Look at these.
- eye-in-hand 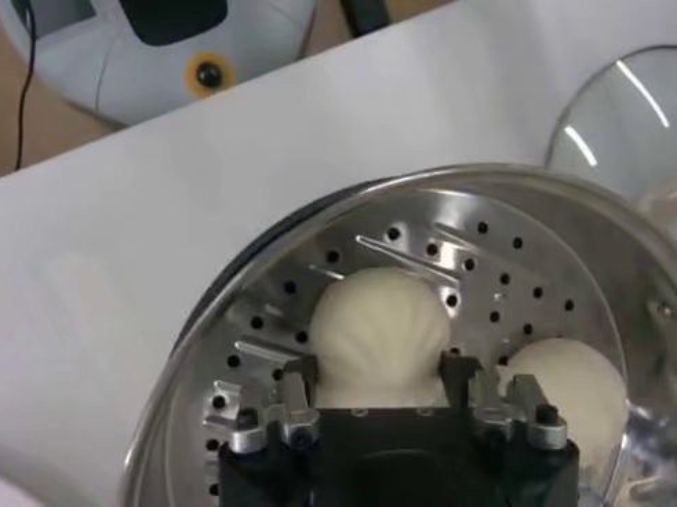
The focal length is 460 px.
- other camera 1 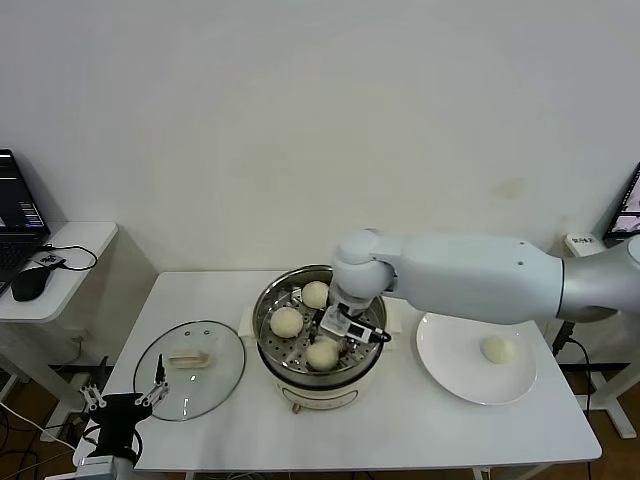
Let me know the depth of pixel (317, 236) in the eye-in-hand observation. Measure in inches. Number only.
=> 9.5
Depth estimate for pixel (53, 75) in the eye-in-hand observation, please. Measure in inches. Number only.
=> 33.6
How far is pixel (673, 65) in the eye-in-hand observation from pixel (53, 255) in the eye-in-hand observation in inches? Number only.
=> 24.0
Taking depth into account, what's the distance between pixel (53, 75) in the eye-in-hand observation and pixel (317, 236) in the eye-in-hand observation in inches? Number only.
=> 33.7
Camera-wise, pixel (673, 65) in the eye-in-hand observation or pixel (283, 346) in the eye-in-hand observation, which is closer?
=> pixel (283, 346) in the eye-in-hand observation
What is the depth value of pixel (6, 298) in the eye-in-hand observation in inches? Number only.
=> 13.9
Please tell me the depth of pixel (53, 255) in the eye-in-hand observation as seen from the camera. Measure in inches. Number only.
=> 14.1
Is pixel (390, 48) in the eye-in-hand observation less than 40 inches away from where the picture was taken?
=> Yes.
